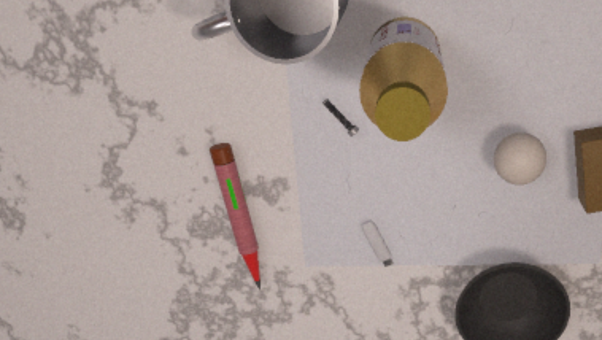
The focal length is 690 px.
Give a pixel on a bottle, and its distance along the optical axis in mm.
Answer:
(404,78), 388 mm

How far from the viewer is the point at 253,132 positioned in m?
0.56

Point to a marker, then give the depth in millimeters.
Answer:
(235, 205), 566 millimeters

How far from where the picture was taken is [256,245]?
1.913 feet

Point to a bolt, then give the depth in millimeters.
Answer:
[340, 118], 537 millimeters

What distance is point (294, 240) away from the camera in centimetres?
58.9

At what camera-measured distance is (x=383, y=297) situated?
23.49 inches

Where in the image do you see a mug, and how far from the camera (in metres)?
[283,0], 0.516 metres

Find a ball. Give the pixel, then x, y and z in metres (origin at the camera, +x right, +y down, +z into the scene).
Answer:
(520, 158), at (0.161, -0.009, 0.494)

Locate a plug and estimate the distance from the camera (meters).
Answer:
(377, 242), 0.570 meters

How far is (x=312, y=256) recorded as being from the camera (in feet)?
1.94
